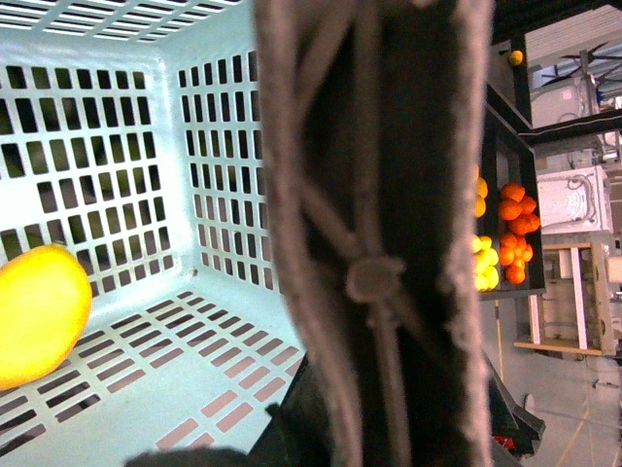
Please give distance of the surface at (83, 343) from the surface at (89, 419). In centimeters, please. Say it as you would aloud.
eight centimetres
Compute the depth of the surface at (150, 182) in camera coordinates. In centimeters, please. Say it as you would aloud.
thirty-two centimetres
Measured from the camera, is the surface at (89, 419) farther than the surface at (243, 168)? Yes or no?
no
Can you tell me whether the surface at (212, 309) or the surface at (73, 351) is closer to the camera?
the surface at (73, 351)
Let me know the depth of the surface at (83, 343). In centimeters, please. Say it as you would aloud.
twenty-nine centimetres
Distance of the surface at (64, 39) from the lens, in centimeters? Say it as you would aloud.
twenty-six centimetres
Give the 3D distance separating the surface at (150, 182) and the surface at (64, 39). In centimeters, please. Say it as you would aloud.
eleven centimetres
